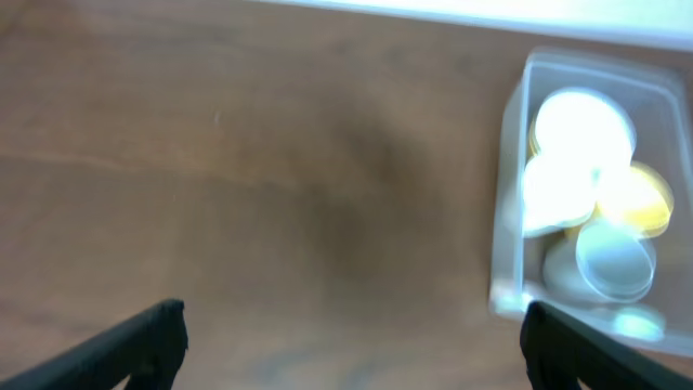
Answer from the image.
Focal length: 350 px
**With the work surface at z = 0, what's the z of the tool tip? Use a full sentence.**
To bring its tips level with the work surface, the hand must descend 0.319 metres.

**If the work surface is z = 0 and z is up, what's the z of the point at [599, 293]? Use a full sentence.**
Relative to the work surface, the height of the point at [599, 293] is 0.079 metres.

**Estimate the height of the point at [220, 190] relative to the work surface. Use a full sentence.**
Measured up from the work surface, the point at [220, 190] is at 0.000 metres.

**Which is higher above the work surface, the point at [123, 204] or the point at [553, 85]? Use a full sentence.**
The one that's higher is the point at [553, 85].

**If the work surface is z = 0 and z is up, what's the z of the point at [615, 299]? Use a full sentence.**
Relative to the work surface, the height of the point at [615, 299] is 0.079 metres.

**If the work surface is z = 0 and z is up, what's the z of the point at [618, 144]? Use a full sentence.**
Relative to the work surface, the height of the point at [618, 144] is 0.070 metres.

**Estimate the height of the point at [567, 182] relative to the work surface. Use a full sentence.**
Relative to the work surface, the height of the point at [567, 182] is 0.089 metres.

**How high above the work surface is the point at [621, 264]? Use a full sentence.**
The point at [621, 264] is 0.077 metres above the work surface.

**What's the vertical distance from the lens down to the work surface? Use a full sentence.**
The lens's height over the work surface is 0.420 metres.

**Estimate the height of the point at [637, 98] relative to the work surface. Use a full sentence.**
Relative to the work surface, the height of the point at [637, 98] is 0.065 metres.

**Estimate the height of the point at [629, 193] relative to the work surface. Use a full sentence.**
The point at [629, 193] is 0.076 metres above the work surface.

